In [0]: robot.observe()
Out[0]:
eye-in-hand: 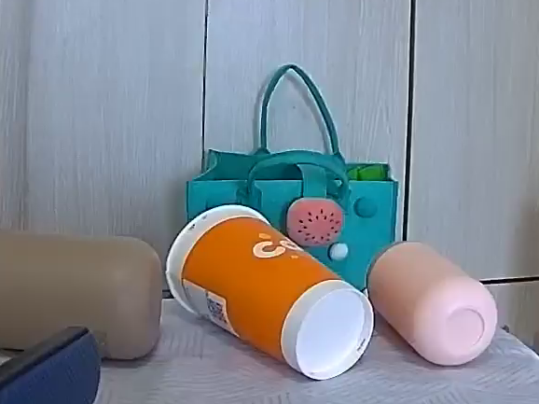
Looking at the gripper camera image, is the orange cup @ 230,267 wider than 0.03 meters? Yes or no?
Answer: Yes.
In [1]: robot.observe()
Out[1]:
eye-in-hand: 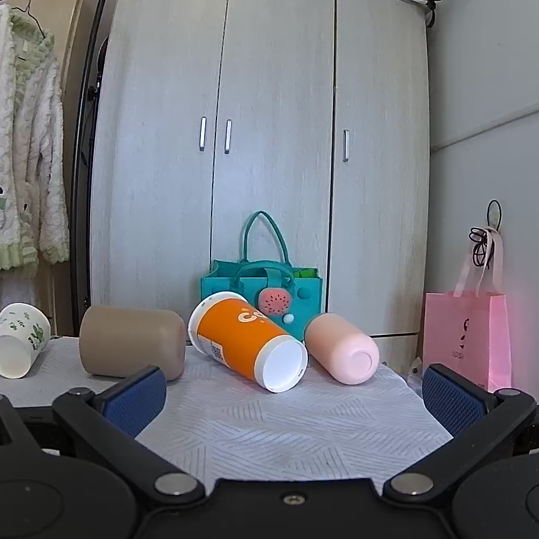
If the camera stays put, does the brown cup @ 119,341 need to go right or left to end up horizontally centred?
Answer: right
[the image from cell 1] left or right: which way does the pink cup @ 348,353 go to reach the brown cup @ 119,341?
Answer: left
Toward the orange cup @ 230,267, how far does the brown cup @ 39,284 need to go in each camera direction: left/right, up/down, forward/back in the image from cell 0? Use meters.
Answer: right 0.107 / up 0.005 / forward 0.057
